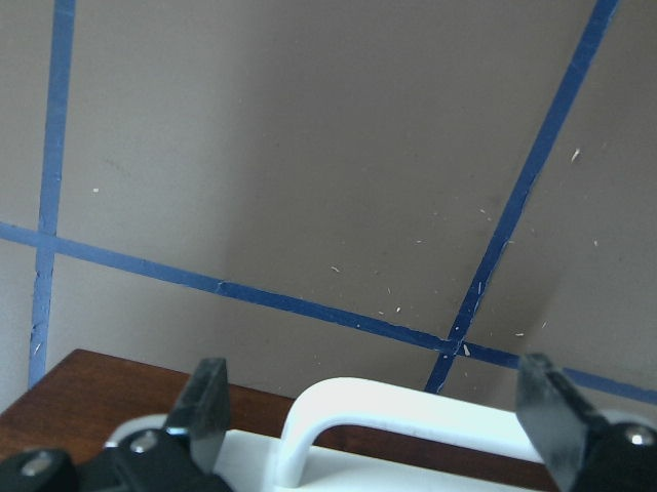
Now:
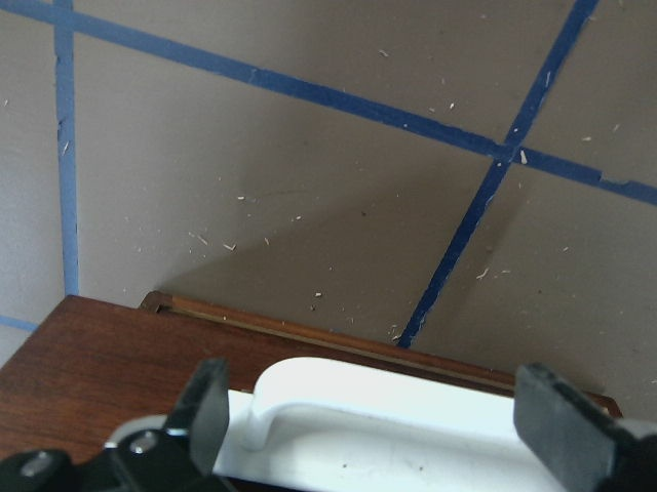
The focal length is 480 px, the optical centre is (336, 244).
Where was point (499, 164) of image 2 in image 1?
[445, 356]
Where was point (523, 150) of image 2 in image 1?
[465, 344]
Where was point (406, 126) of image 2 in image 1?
[358, 326]
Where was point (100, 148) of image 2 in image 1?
[71, 348]
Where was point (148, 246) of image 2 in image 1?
hidden
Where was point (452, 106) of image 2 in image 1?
[398, 309]
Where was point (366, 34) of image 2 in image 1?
[320, 254]
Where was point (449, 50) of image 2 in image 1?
[392, 267]
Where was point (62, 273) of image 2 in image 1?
hidden
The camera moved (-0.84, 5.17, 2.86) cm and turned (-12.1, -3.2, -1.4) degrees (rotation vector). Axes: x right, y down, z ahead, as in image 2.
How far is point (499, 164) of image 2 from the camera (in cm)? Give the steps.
Same point in image 1: (445, 356)
Lens distortion: small
With the camera's turn undone = (445, 356) rotated by (12.1, 3.2, 1.4) degrees = (469, 256)
Shift in y = 256 - 164 = 92 px
Pixels from centre = 256 - 244 = 12 px
Depth = (focal length * move down - pixels from centre * move ahead) / shift = (480 * 5.17 - 12 * 2.86) / 92 = (2481.6 - 34.32) / 92 = 2447.28 / 92 = 26.6 cm
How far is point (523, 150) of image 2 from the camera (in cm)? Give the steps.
Same point in image 1: (465, 344)
Lens distortion: small
With the camera's turn undone = (465, 344) rotated by (12.1, 3.2, 1.4) degrees = (490, 245)
Shift in y = 245 - 150 = 95 px
Pixels from centre = 245 - 244 = 1 px
Depth = (focal length * move down - pixels from centre * move ahead) / shift = (480 * 5.17 - 1 * 2.86) / 95 = (2481.6 - 2.86) / 95 = 2478.74 / 95 = 26.1 cm
